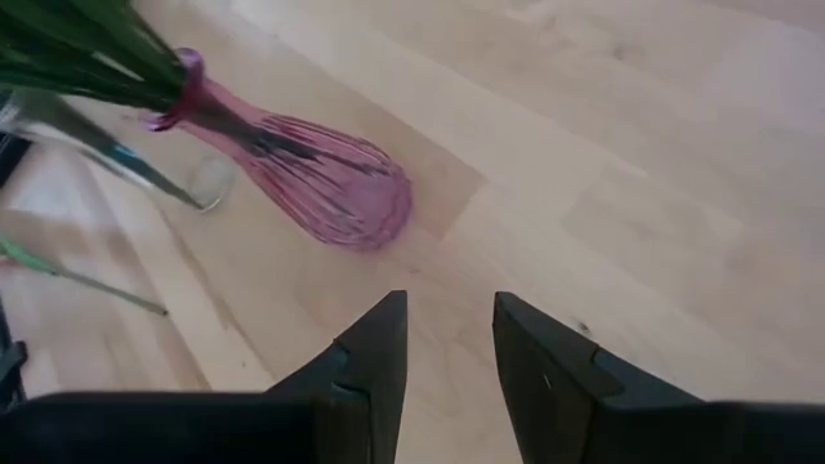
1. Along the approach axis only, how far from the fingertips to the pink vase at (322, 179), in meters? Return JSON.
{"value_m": 0.119}
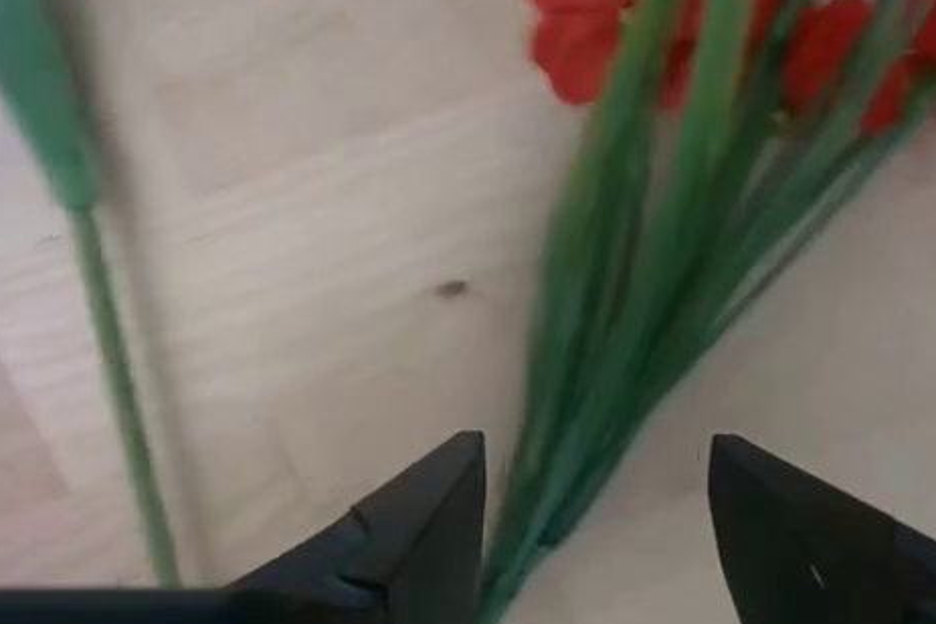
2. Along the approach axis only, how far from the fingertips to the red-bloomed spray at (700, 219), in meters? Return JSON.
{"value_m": 0.028}
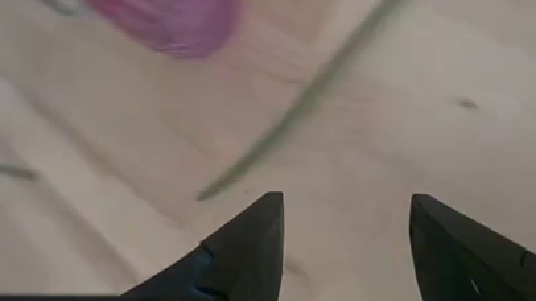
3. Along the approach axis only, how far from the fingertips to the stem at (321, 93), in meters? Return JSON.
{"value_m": 0.140}
